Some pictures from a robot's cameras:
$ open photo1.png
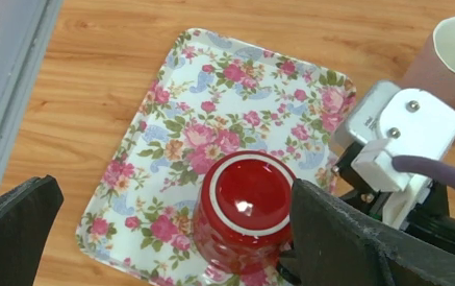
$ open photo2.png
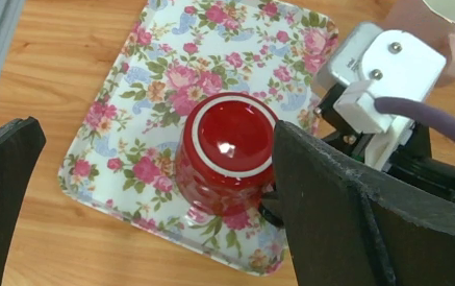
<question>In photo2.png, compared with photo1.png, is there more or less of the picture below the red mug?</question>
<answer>more</answer>
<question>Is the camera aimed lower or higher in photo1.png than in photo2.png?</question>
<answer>higher</answer>
